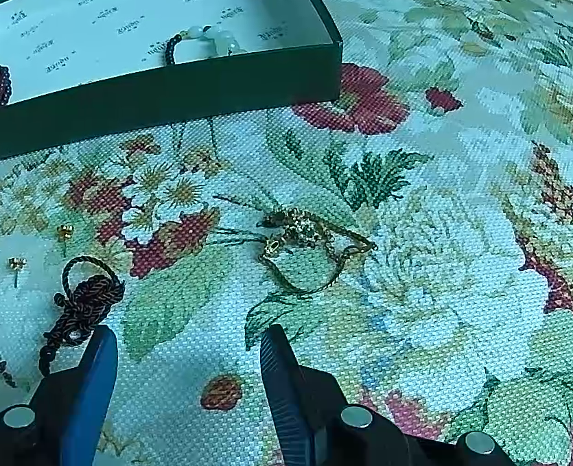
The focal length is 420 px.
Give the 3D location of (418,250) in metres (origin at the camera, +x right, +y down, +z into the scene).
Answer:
(0.054, 0.007, 0.164)

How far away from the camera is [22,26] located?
0.963ft

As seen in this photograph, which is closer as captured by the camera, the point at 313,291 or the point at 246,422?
the point at 246,422

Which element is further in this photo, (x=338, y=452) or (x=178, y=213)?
(x=178, y=213)

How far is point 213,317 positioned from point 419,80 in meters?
0.174

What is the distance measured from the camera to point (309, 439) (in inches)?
2.98

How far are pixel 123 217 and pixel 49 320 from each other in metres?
0.056

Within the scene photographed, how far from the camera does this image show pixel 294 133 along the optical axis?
201 millimetres

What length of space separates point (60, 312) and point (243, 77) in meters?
0.134

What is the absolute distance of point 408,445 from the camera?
74mm

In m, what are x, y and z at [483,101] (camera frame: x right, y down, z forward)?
(0.117, -0.073, 0.217)

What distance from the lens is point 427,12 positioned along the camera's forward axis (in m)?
0.271

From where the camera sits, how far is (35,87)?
0.234m

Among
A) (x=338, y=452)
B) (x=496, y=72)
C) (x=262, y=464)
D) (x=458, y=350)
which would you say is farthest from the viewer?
(x=496, y=72)

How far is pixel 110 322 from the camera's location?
148 mm

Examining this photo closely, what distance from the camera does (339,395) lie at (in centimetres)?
8.9

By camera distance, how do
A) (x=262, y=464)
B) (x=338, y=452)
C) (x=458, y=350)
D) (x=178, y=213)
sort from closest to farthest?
(x=338, y=452)
(x=262, y=464)
(x=458, y=350)
(x=178, y=213)

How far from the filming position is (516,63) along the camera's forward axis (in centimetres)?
24.0

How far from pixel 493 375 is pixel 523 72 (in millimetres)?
201

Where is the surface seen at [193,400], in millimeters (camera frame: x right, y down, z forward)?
(-29, 57, 133)

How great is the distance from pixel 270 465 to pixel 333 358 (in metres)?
0.042

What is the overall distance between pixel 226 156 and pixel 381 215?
0.076 meters

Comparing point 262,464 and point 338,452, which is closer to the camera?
point 338,452
